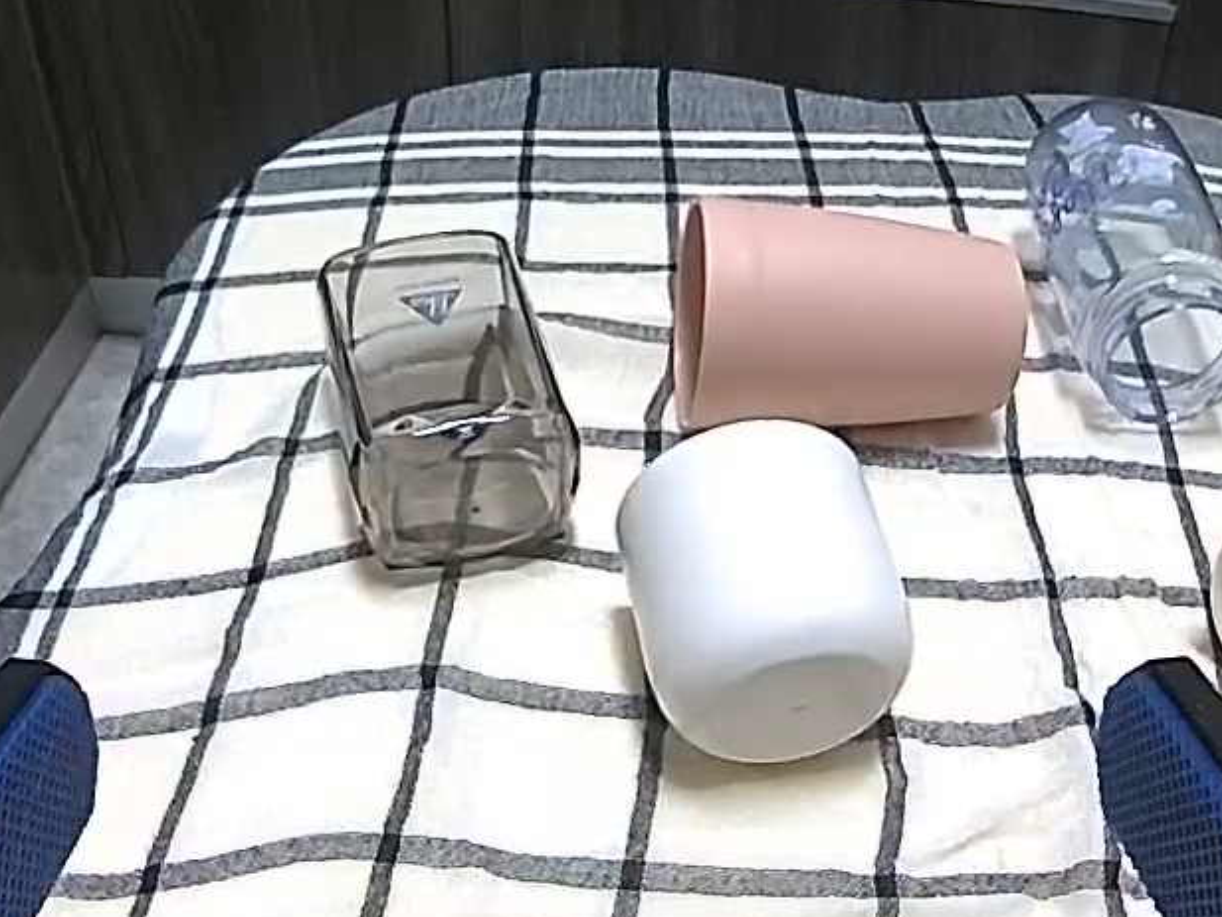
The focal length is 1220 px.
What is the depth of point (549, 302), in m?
0.45
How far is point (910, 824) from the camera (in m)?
0.28
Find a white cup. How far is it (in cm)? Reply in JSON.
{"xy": [769, 603], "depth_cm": 26.6}
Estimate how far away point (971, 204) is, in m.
0.50
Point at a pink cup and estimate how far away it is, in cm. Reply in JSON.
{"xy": [813, 315], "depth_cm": 35.5}
